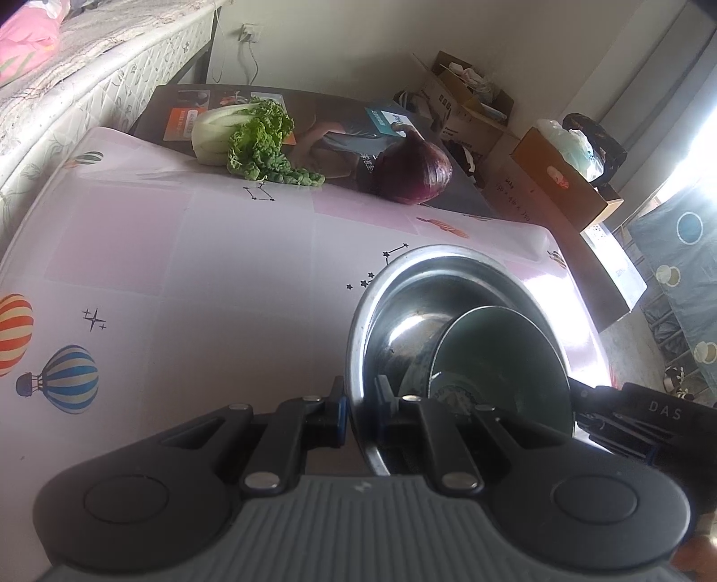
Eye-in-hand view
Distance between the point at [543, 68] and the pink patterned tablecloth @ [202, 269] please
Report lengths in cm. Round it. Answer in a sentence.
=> In the real scene, the point at [543, 68] and the pink patterned tablecloth @ [202, 269] are separated by 156 centimeters, point to point.
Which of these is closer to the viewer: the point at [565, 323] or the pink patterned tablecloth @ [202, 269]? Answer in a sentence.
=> Between the point at [565, 323] and the pink patterned tablecloth @ [202, 269], the lens is nearest to the pink patterned tablecloth @ [202, 269].
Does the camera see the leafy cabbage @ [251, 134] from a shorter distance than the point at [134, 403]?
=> no
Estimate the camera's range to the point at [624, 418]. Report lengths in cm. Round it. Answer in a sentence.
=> The camera is separated from the point at [624, 418] by 14 centimeters.
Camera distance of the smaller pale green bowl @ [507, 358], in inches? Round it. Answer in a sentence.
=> From the viewpoint of this photo, the smaller pale green bowl @ [507, 358] is 7 inches away.
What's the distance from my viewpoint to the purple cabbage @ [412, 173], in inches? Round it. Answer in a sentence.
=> The camera is separated from the purple cabbage @ [412, 173] by 15 inches.
